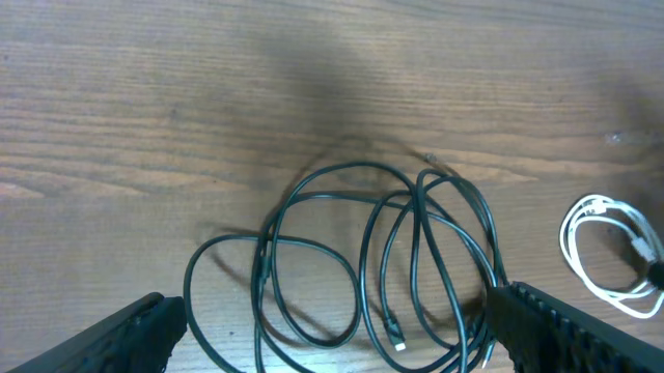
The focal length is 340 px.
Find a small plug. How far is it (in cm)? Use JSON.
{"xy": [395, 335], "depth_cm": 27.9}
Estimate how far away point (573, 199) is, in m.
0.344
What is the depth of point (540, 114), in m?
0.365
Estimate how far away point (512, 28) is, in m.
0.389
